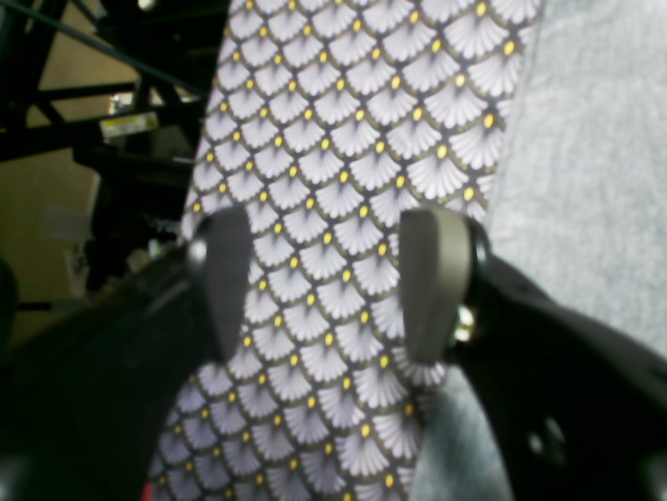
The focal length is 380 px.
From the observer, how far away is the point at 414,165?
218mm

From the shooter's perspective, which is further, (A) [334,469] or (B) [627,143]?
(A) [334,469]

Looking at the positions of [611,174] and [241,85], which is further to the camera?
[241,85]

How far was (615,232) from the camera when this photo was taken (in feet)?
0.559

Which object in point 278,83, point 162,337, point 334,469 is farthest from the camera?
point 278,83

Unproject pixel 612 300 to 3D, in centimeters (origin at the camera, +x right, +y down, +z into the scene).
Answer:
(12.4, 2.2, 16.8)

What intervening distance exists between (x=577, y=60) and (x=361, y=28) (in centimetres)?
13.0

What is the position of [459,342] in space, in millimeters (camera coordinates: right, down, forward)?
(30, 22, 90)

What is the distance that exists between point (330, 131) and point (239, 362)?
16.9cm

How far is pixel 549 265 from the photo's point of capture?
7.15 inches

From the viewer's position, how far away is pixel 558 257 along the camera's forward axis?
0.590ft

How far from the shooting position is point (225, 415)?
26.1cm

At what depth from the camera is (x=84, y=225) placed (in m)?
1.033

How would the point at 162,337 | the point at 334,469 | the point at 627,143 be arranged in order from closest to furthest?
the point at 162,337, the point at 627,143, the point at 334,469

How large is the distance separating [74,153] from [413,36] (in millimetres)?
1086

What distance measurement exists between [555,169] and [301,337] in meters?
0.169

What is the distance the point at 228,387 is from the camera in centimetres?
26.2

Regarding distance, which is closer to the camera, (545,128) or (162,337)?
(162,337)

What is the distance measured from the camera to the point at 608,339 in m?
0.062

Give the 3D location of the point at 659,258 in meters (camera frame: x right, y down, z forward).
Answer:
(0.140, 0.004, 0.162)

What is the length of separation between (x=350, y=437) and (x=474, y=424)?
0.073 metres

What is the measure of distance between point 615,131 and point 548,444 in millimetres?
167

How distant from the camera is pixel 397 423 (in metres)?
0.205
